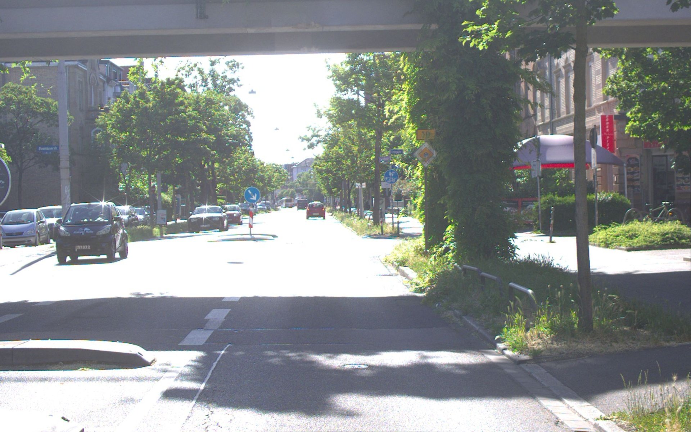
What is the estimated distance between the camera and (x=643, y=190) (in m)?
50.5

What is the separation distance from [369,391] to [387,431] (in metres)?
1.66

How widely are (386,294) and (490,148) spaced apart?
3247 millimetres

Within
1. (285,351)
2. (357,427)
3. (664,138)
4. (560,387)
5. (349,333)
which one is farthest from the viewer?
(664,138)

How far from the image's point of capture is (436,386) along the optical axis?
10167 mm

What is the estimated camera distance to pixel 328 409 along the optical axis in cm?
900

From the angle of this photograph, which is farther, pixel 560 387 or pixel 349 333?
pixel 349 333

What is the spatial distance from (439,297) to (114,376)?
26.4 feet

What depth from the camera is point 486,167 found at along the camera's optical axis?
70.4 feet

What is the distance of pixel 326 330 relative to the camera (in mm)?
14542

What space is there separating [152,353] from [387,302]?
750cm

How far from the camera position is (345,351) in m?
12.5

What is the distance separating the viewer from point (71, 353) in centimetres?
1124

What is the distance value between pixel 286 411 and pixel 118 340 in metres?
5.19

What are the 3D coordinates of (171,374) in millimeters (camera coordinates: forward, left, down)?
(10928, 1521, 1433)

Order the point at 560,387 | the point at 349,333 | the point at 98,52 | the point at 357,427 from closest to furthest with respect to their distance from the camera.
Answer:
the point at 357,427, the point at 560,387, the point at 349,333, the point at 98,52

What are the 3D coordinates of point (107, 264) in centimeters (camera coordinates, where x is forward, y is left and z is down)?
(2956, 564, 127)

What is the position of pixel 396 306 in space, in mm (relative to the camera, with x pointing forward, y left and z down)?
(17979, -776, 1374)

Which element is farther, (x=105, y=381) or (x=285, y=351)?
(x=285, y=351)

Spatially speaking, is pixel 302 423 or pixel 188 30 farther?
pixel 188 30

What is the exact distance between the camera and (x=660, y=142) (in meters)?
49.9

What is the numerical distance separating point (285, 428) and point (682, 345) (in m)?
4.76

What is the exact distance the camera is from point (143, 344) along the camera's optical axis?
43.5 ft
